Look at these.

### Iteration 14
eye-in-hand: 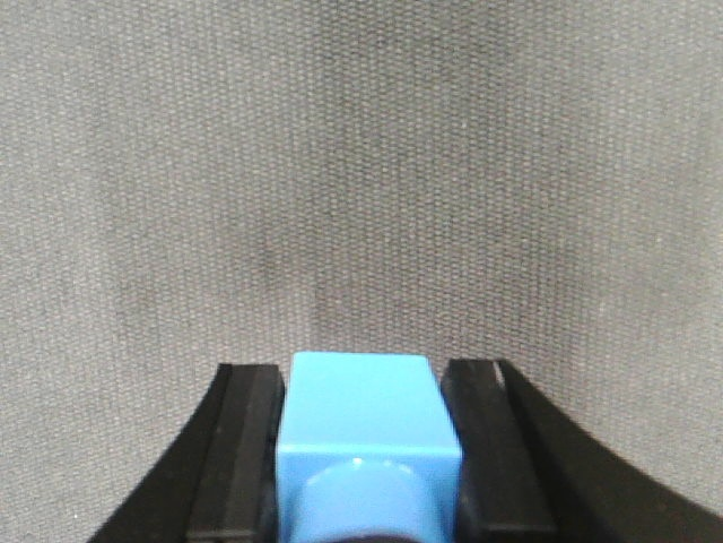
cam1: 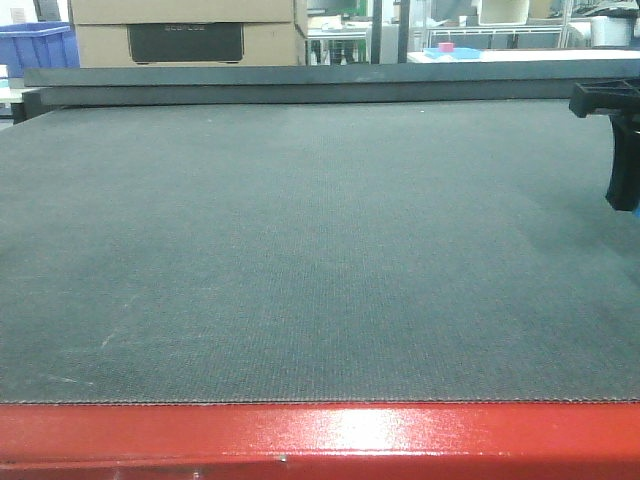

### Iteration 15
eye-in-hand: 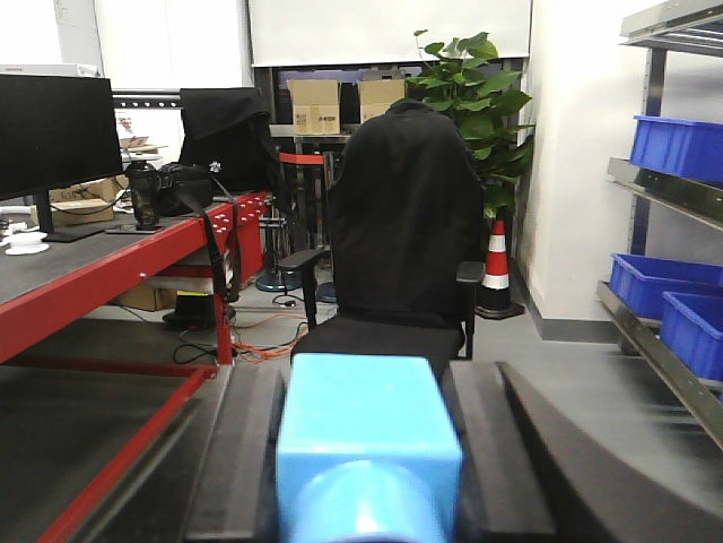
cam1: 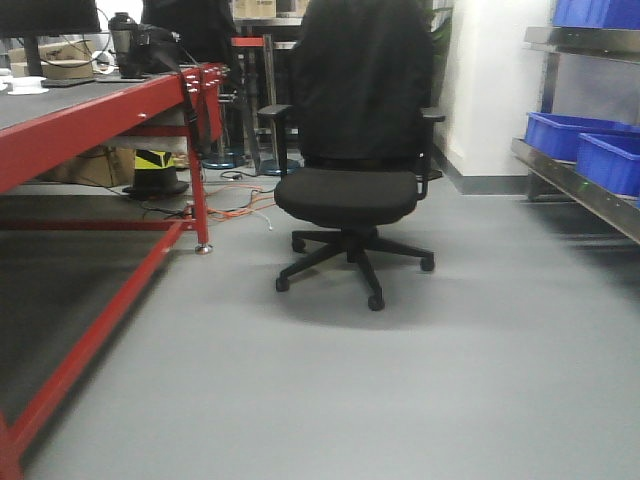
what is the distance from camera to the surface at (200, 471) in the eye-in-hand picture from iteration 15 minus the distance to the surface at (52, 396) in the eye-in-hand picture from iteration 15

Approx. -2.124 meters

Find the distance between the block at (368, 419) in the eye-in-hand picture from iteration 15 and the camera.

Approx. 0.085 meters

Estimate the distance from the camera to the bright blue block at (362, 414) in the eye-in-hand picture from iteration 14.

Approx. 0.091 meters

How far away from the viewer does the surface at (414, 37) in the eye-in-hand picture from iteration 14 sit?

Approx. 0.141 meters

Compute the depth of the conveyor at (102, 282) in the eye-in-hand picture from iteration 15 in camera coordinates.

Approx. 1.386 meters

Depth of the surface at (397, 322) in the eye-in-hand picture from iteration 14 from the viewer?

Approx. 0.154 meters

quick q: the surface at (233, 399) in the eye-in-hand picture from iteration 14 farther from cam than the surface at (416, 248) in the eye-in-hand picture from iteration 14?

Nope

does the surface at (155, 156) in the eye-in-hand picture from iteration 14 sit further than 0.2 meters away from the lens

Nope

